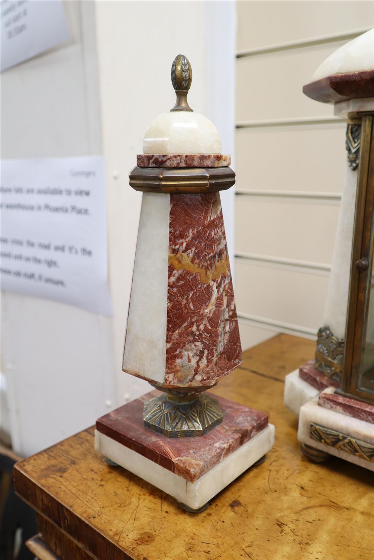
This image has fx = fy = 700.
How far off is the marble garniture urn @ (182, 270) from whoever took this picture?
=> Approximately 0.505 m
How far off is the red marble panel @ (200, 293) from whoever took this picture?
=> Approximately 0.513 m
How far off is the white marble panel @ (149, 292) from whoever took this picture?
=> Approximately 0.517 m
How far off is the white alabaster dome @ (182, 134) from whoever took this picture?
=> Approximately 0.490 m
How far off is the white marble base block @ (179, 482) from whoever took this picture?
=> Approximately 0.512 m
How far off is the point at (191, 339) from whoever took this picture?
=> Approximately 0.514 m
